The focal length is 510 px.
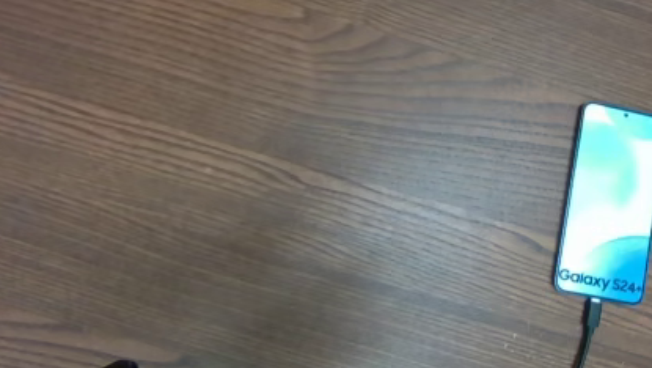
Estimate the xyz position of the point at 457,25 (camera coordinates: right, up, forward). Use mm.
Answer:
(109, 130, 415)

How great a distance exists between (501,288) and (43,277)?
1.144 feet

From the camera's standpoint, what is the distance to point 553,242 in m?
0.39

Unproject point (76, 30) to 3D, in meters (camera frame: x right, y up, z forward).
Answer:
(-0.189, 0.117, 0.423)

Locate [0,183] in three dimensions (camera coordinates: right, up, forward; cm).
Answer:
(-23.9, 0.0, 41.2)

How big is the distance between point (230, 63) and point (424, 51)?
0.508ft

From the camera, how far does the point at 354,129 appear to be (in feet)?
1.34

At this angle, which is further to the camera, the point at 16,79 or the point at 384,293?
the point at 16,79

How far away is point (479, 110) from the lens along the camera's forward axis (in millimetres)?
407

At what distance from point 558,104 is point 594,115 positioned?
0.03m

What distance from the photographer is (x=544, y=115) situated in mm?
405

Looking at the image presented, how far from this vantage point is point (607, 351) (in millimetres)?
383

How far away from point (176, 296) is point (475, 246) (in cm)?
23.3

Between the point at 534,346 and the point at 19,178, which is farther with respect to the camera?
the point at 19,178

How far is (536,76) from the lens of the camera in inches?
16.09

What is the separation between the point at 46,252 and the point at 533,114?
0.39m

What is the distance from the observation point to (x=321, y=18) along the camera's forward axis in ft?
1.37

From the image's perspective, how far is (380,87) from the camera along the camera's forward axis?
0.41m

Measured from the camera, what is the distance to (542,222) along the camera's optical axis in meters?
0.40

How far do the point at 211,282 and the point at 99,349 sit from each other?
3.72 inches
